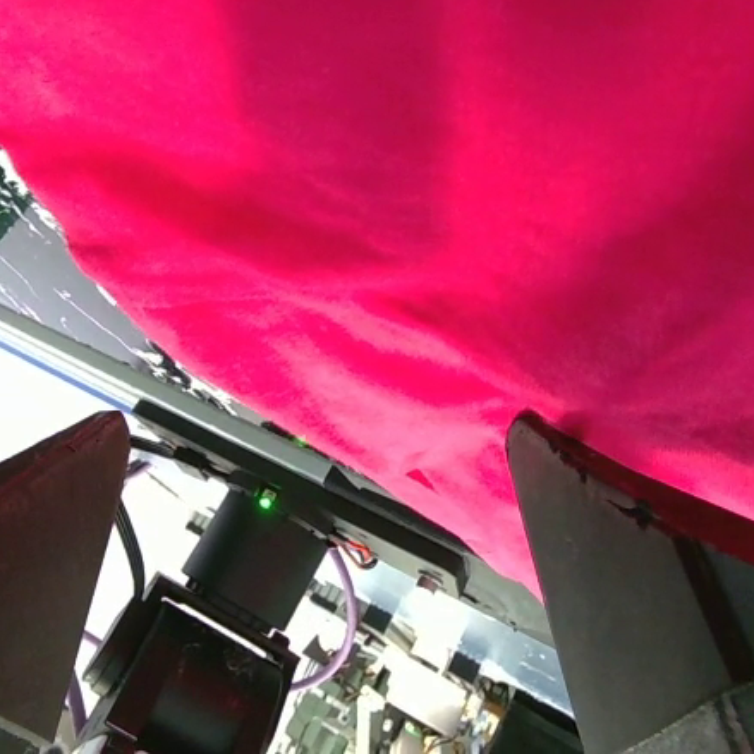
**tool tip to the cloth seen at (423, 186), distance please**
Approximately 6.8 centimeters

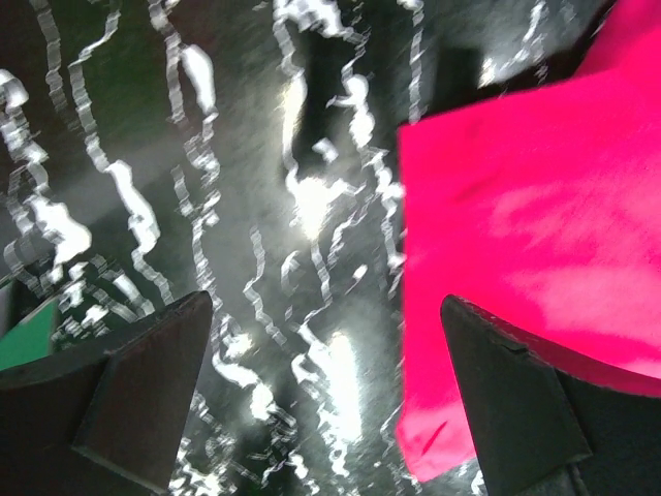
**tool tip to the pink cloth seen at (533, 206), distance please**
Approximately 9.1 centimeters

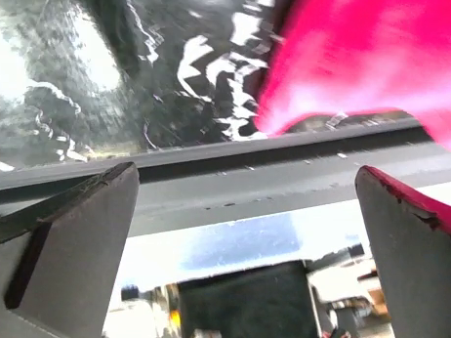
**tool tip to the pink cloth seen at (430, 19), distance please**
Approximately 8.3 centimeters

